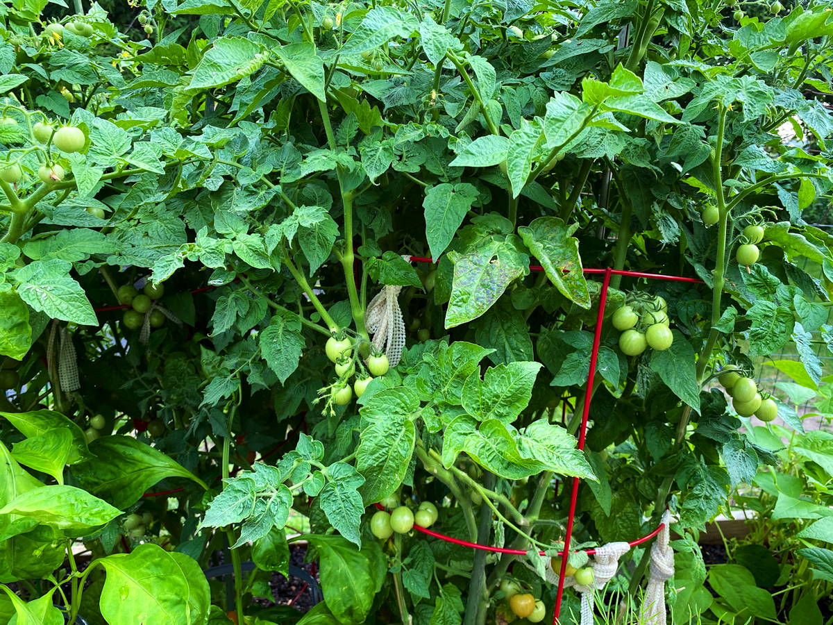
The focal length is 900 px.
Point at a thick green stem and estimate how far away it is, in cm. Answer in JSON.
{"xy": [712, 329], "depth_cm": 121.9}
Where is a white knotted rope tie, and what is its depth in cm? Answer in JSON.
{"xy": [386, 322], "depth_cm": 125.8}
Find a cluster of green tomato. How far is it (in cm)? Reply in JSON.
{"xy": [400, 517], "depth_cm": 130.9}
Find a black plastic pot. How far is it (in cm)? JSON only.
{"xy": [251, 567], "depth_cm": 163.5}
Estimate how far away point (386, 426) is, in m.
1.079
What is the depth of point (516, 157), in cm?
99.4
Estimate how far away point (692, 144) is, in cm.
113.9
